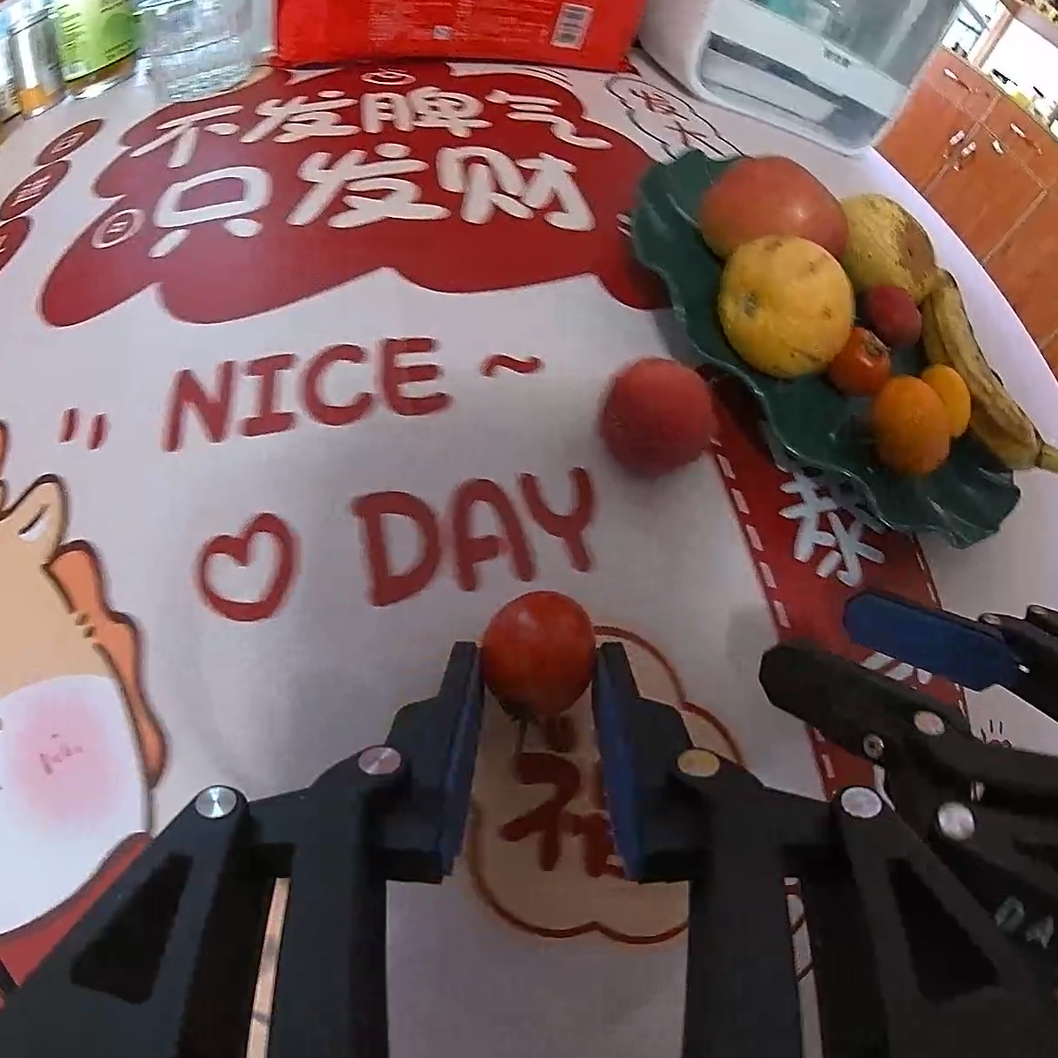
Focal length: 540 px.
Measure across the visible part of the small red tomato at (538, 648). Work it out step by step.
Real span ≈ 2.9 cm
Edges: (522, 716), (552, 592)
Span in the image = √((552 - 522)² + (716 - 592)²) = 128 px
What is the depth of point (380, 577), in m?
0.136
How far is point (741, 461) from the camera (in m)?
0.178
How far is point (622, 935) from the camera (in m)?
0.109
